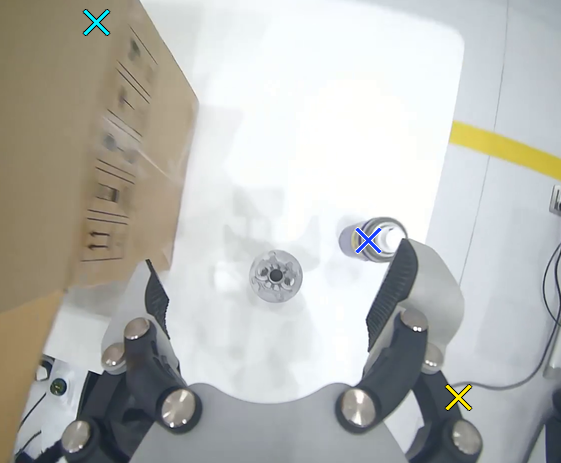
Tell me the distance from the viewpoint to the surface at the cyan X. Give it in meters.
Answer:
0.147 m from the camera.
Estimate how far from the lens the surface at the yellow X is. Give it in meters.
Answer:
0.854 m.
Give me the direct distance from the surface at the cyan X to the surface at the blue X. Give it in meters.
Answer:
Around 0.266 m, point to point.
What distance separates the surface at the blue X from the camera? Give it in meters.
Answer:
Close to 0.227 m.
